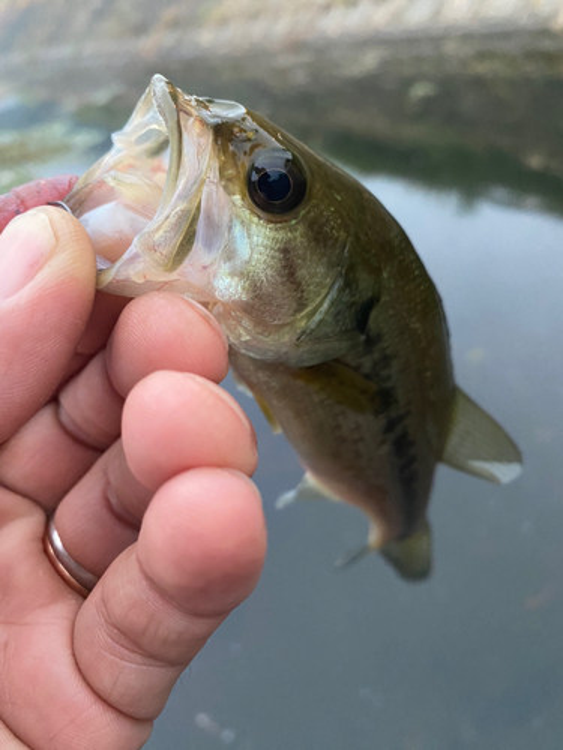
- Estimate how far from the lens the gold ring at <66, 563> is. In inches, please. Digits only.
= 5.9
